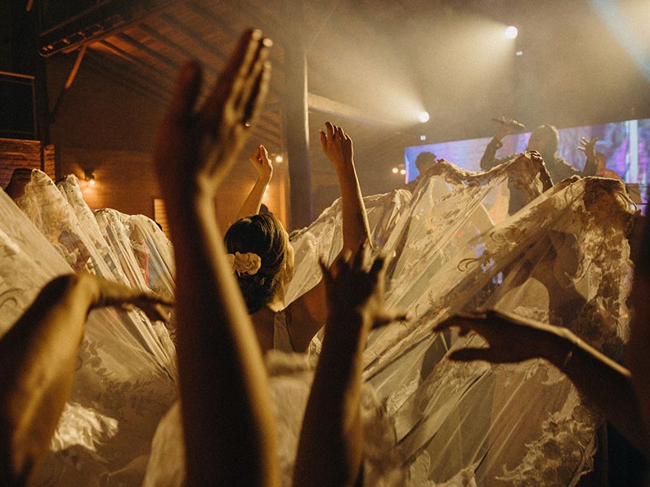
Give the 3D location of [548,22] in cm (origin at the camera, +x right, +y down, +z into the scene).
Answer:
(330, -330, 657)

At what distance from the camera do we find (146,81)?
28.3 ft

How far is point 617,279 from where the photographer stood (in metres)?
1.35

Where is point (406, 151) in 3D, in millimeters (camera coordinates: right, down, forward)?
(1528, -1747, 8208)

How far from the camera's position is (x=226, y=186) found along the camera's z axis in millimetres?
10112

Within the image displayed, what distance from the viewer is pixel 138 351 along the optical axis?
1.20 m

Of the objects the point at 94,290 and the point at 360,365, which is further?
the point at 94,290

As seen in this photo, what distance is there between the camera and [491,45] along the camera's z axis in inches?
283

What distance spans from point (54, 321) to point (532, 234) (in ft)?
4.41

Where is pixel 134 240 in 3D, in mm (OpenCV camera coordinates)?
(-957, -14, 2079)

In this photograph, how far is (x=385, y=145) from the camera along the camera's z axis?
1047cm

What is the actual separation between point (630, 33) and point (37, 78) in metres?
9.59

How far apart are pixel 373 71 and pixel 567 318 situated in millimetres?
7601

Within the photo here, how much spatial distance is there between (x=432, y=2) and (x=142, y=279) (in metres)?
6.16

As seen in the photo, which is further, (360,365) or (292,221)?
(292,221)

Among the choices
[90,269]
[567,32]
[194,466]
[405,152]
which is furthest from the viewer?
[405,152]

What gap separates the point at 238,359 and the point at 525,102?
25.4 ft

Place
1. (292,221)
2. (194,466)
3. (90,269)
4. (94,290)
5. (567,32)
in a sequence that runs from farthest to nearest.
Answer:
(567,32) > (292,221) > (90,269) > (94,290) > (194,466)

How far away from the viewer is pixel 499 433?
129cm

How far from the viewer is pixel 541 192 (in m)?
1.63

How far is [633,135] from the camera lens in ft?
19.5

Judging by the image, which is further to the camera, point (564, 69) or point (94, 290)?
point (564, 69)

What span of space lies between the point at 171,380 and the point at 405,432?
0.71m
